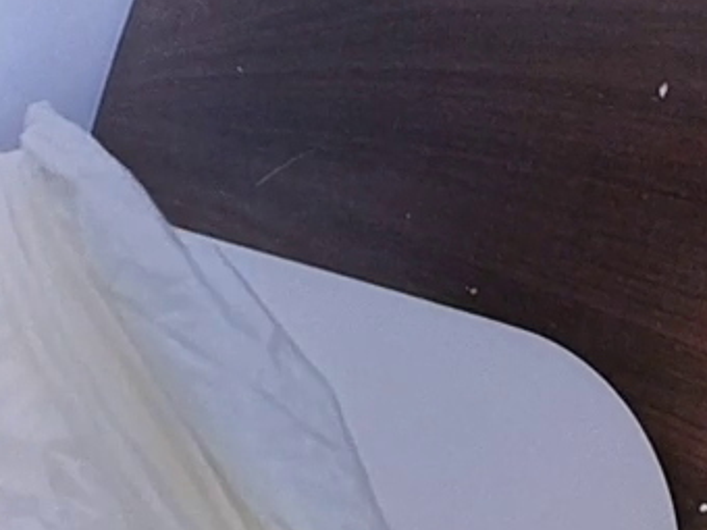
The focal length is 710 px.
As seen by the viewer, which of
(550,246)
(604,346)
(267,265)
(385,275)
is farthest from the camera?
(267,265)

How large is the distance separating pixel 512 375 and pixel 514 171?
0.084m

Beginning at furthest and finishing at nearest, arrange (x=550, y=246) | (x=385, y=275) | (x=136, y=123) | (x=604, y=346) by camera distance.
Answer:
1. (x=136, y=123)
2. (x=385, y=275)
3. (x=550, y=246)
4. (x=604, y=346)

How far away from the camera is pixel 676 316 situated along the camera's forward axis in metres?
0.223

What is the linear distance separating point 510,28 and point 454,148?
0.061m

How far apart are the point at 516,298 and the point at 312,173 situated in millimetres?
156

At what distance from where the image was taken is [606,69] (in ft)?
0.856

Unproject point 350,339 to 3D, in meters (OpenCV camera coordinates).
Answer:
(-0.002, 0.036, 0.341)

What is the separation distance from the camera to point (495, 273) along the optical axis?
0.932 feet

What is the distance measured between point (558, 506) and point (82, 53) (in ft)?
2.250

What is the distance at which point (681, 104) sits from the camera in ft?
0.769

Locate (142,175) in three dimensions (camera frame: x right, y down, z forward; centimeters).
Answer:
(-17.3, -7.5, 56.1)

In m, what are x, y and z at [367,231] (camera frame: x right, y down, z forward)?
(0.007, -0.016, 0.347)

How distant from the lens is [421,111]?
1.094 feet

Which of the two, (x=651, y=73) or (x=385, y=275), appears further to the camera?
(x=385, y=275)

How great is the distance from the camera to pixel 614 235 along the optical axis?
9.72 inches

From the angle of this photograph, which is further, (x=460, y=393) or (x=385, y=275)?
(x=385, y=275)

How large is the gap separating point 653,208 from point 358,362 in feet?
0.519

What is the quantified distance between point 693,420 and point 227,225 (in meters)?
0.313

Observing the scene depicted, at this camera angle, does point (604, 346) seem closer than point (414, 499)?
Yes

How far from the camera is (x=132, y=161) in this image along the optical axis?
0.583 m

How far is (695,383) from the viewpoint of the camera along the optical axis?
214mm

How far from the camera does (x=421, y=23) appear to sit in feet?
1.132
